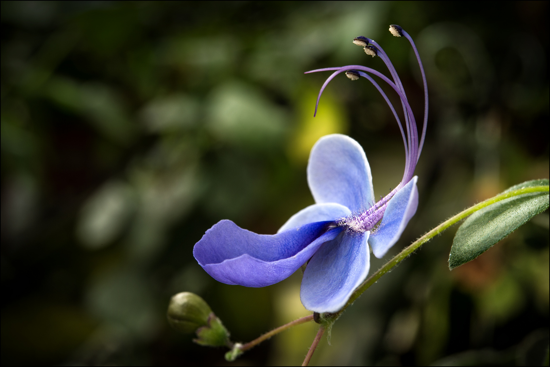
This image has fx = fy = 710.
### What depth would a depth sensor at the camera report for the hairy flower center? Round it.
3 inches

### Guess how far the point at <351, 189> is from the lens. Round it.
3 inches

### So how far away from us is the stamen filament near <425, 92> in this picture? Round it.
3 inches

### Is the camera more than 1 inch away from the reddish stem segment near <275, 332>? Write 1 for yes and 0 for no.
1

